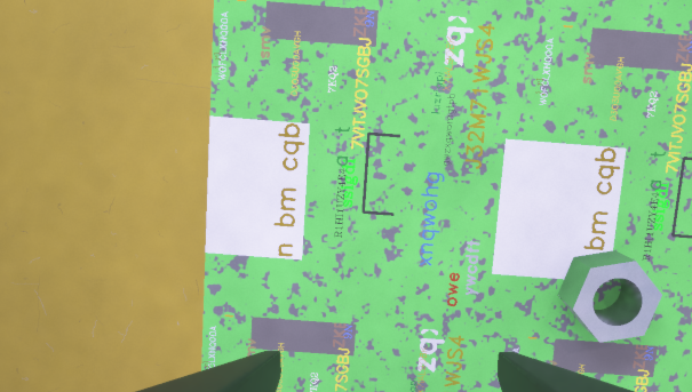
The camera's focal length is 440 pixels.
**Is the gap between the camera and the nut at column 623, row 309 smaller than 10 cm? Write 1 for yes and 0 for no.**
0

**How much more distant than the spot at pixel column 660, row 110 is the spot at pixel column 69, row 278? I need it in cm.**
approximately 4.6 cm

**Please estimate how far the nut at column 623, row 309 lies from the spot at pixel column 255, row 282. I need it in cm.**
approximately 19.4 cm

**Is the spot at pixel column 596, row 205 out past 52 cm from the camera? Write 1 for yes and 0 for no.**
0

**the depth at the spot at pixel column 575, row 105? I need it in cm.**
approximately 21.2 cm

